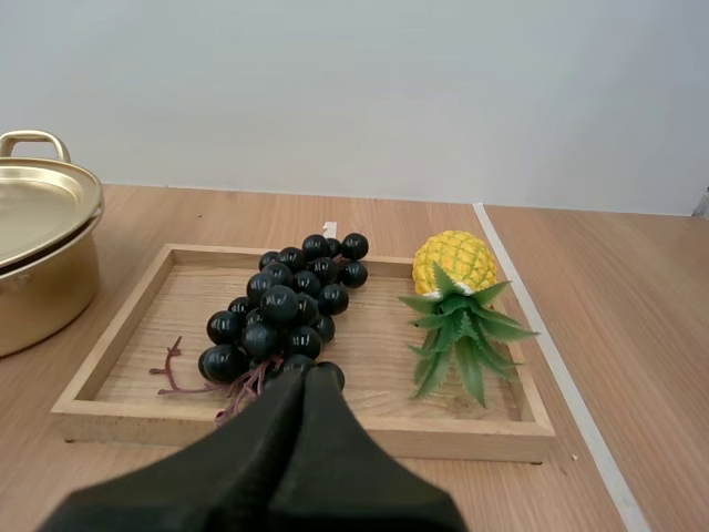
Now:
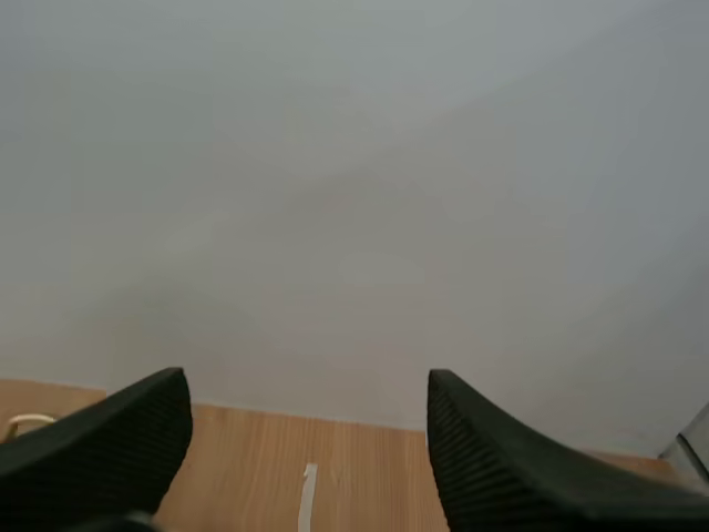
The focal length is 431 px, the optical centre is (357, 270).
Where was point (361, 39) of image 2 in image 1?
out of view
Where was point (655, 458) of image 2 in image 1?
[690, 215]
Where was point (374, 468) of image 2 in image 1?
[398, 223]
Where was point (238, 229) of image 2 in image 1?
out of view
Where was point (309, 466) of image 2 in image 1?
[328, 223]
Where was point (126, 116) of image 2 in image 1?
out of view
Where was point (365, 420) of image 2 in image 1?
[382, 194]
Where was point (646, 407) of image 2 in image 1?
[680, 140]
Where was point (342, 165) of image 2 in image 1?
out of view
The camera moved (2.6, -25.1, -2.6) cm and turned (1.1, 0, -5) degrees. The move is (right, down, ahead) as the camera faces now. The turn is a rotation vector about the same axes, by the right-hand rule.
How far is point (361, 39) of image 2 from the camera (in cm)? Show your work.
Match in image 1: out of view, so can't triangulate
Depth by eye: about 27.7 cm
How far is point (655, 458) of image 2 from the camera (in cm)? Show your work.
Match in image 1: (690, 215)
Lens distortion: small
With the camera's turn undone = (690, 215) rotated by (-1.1, 0, 5) degrees = (693, 253)
Shift in y = 253 - 458 = -205 px
Pixels from centre = 253 - 270 = -17 px
Depth = (focal length * move down - pixels from centre * move ahead) / shift = (431 * (-25.1) - (-17) * (-2.6)) / (-205) = (-10818.1 - 44.2) / (-205) = -10862.3 / (-205) = 53.0 cm
